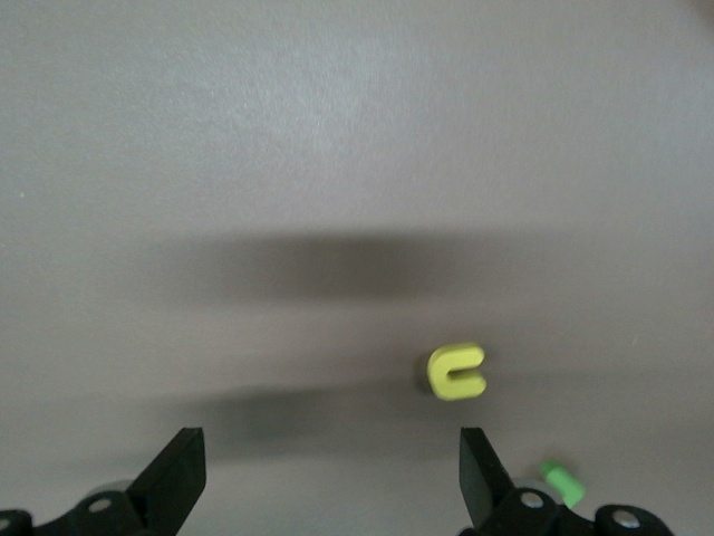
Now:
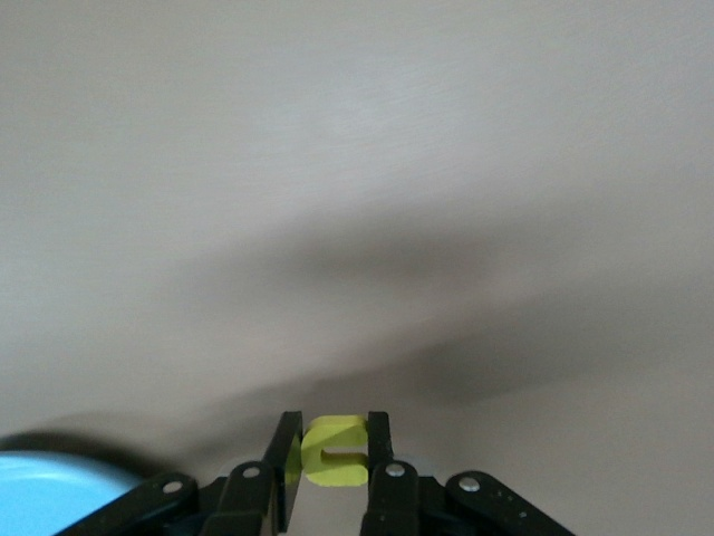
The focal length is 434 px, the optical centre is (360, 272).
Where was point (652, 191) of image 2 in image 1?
[285, 131]
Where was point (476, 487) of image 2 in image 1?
on the gripper
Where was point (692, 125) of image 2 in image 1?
[333, 77]
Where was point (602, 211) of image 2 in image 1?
[234, 137]
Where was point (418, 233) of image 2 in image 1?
[37, 102]
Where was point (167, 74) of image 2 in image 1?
out of view
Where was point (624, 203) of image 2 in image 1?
[256, 135]
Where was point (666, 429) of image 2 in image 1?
[265, 375]
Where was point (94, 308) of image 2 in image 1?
out of view
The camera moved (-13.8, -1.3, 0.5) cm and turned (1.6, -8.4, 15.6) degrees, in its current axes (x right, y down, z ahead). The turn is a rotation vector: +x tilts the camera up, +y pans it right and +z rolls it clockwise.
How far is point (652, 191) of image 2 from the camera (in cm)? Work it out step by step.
Same point in image 1: (285, 131)
Lens distortion: small
Corrected for the turn = (285, 131) rotated by (-1.6, 8.4, -15.6) degrees = (317, 163)
Parallax in x = 317 - 652 = -335 px
Pixels from centre = 317 - 360 = -43 px
Depth = (focal length · move right - pixels from centre · move ahead) / parallax = (434 · (-13.8) - (-43) · 0.5) / (-335) = (-5989.2 - (-21.5)) / (-335) = -5967.7 / (-335) = 17.8 cm
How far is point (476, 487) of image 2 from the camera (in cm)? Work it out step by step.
Same point in image 1: it moves with the camera, so can't triangulate
Depth by eye ≈ 10.7 cm
